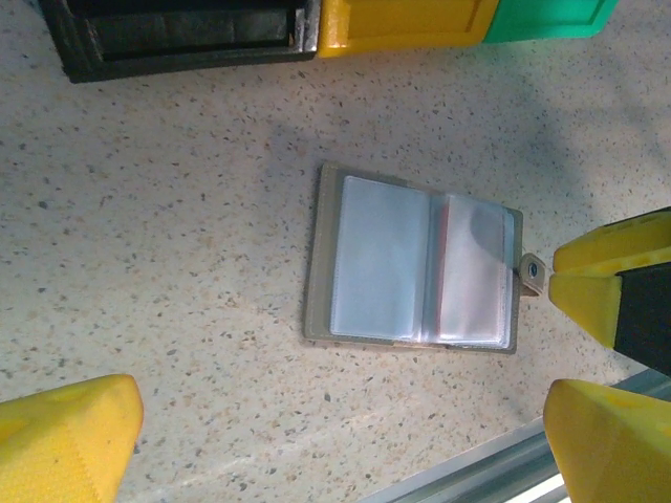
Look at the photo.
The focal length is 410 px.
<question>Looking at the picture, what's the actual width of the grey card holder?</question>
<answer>Maybe 102 mm.</answer>
